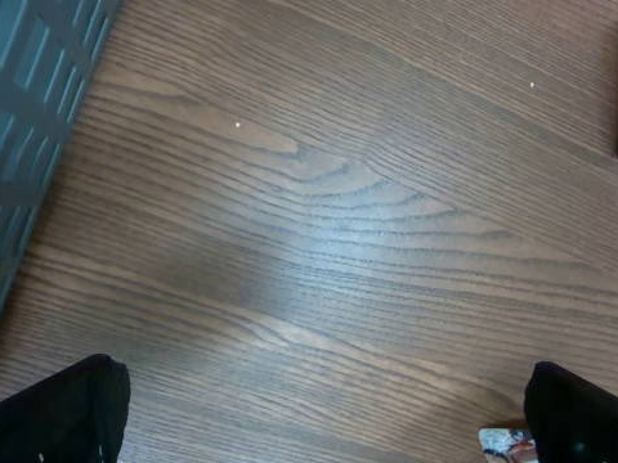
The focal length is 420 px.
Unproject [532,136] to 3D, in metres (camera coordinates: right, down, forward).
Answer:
(0.182, -0.077, 0.333)

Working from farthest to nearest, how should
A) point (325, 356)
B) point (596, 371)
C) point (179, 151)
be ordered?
1. point (596, 371)
2. point (325, 356)
3. point (179, 151)

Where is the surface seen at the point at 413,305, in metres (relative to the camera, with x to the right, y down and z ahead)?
(0.080, 0.056, 0.315)

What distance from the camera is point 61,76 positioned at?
19.2cm

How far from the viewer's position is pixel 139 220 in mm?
277

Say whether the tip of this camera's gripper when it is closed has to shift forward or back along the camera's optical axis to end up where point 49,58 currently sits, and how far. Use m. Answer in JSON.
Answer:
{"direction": "forward", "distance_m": 0.078}

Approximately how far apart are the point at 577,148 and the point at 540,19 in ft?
0.362

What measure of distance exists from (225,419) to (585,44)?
0.413m

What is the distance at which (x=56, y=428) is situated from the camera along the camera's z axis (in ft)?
0.249

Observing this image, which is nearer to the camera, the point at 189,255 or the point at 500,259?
the point at 189,255

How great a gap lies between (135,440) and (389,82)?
1.002 ft

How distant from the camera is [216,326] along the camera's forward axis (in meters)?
0.287

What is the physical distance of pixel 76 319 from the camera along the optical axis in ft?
0.887

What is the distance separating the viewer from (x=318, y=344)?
301mm

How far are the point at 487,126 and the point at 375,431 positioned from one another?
251 millimetres

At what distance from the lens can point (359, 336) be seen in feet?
1.006

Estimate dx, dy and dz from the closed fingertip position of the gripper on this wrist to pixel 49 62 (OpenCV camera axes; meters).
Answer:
(-0.109, -0.104, 0.079)

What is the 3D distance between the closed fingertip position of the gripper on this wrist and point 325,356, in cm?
21.5

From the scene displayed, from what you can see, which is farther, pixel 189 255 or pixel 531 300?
pixel 531 300

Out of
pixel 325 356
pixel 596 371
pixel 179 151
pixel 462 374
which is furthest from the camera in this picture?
pixel 596 371

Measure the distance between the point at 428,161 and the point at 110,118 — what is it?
0.734 ft

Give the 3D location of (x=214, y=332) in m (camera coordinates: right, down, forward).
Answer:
(-0.064, 0.069, 0.287)

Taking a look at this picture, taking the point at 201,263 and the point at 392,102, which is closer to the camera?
the point at 201,263

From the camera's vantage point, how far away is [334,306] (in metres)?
0.303

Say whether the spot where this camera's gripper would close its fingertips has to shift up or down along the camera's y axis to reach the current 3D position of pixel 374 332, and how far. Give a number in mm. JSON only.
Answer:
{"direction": "down", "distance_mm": 41}

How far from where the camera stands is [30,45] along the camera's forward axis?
15.4 cm
